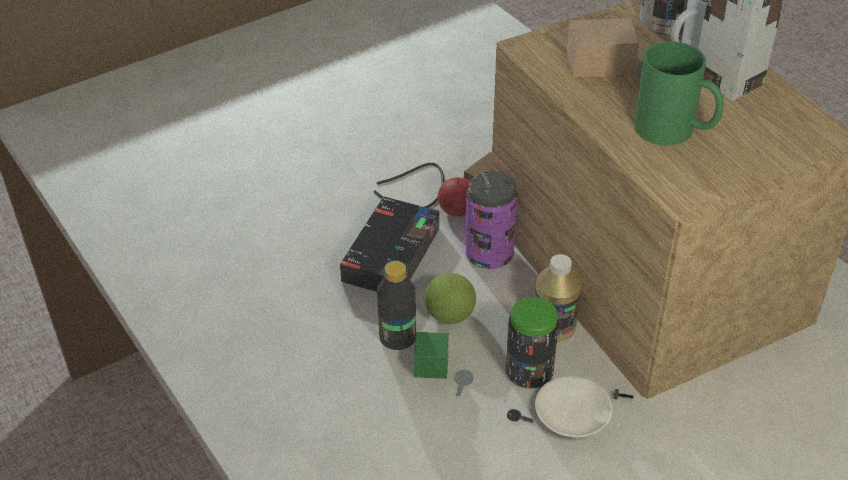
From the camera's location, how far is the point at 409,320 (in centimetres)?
165.9

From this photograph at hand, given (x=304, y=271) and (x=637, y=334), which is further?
(x=304, y=271)

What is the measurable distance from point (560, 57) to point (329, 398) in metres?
0.589

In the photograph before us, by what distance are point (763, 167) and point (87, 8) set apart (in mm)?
1279

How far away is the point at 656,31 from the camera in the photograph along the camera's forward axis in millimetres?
1684

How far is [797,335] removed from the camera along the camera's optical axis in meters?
1.707

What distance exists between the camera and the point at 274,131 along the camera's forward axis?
6.811ft

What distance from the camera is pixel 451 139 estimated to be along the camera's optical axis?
205.5 centimetres

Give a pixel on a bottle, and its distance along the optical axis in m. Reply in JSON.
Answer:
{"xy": [396, 308], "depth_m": 1.632}

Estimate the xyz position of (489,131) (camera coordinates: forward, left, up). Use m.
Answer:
(2.071, -0.118, 0.196)

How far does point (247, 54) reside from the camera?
2.255 meters

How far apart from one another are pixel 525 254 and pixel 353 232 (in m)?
0.284

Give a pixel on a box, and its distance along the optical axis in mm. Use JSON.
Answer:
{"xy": [602, 47], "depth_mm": 1580}

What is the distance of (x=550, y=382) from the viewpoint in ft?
5.302

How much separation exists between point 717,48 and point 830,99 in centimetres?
202.3

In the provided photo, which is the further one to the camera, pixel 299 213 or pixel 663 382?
pixel 299 213

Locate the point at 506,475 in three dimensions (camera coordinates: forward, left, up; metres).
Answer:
(1.531, -0.110, -0.314)

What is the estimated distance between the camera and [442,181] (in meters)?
1.963
